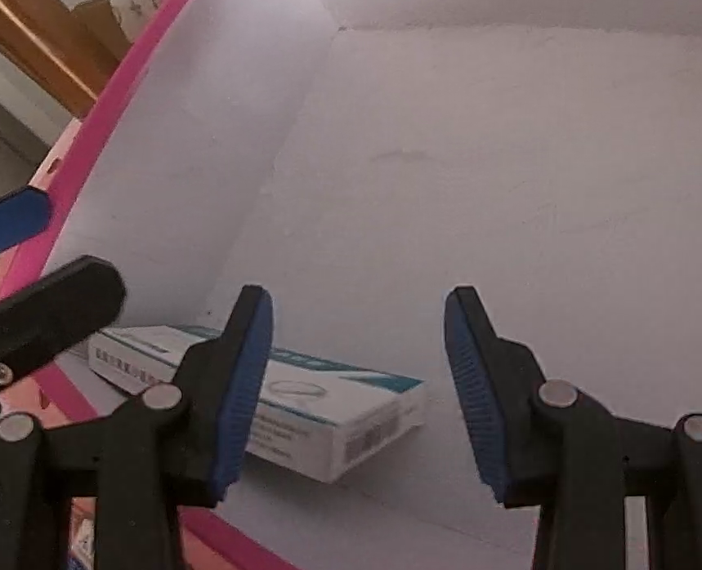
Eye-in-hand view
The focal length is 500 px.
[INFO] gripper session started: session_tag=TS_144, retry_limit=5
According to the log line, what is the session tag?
The session tag is TS_144.
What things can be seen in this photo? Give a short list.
Black and blue gripper fingers, a white and teal box, a pale tray-like surface with pink edging
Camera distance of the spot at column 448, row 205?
0.212 m.
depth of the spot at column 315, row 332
0.221 m.
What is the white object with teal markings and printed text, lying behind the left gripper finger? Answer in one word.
Box
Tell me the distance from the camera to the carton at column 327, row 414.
0.136 m.
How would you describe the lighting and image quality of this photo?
The lighting is rather dim and the image is slightly soft and grainy.
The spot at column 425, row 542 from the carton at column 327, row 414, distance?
0.059 m.
